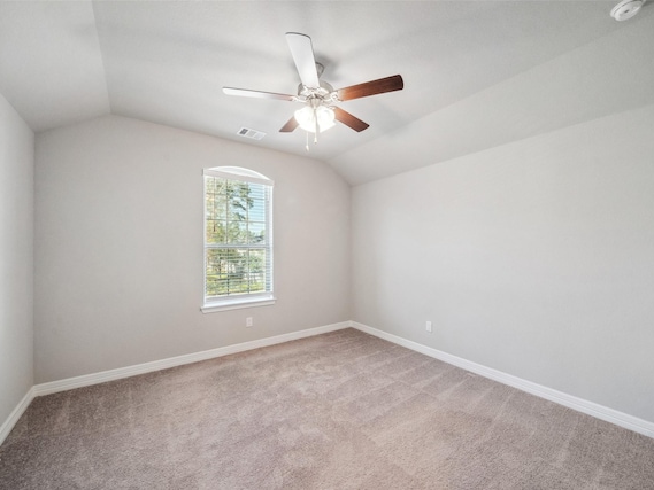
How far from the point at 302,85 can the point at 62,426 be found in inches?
124

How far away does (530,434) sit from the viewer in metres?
2.06

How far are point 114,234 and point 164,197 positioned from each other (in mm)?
626

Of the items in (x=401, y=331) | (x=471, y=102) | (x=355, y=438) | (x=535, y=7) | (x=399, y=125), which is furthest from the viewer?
(x=401, y=331)

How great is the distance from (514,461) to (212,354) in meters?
3.18

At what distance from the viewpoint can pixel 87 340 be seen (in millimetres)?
2943

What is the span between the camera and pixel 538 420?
221 cm

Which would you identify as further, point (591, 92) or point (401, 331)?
point (401, 331)

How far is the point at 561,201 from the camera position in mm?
2473

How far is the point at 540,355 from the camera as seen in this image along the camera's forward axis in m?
2.60

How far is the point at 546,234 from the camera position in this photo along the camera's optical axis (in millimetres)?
2575

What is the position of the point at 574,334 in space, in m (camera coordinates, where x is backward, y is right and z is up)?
(-2.40, 2.17, -0.78)

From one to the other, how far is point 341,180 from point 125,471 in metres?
4.12

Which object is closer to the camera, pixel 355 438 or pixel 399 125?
pixel 355 438

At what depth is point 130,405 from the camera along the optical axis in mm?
2554

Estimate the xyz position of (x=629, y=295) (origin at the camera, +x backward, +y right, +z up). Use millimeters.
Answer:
(-2124, 2367, -394)

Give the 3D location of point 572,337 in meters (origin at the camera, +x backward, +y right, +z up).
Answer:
(-2.40, 2.16, -0.82)

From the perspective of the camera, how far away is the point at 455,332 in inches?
131

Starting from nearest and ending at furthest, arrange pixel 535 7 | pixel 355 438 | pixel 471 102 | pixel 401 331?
pixel 535 7, pixel 355 438, pixel 471 102, pixel 401 331

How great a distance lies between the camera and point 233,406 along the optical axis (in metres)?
2.52

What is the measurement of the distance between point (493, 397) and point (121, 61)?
414 cm

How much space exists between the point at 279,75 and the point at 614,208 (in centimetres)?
288

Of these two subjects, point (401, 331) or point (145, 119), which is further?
point (401, 331)
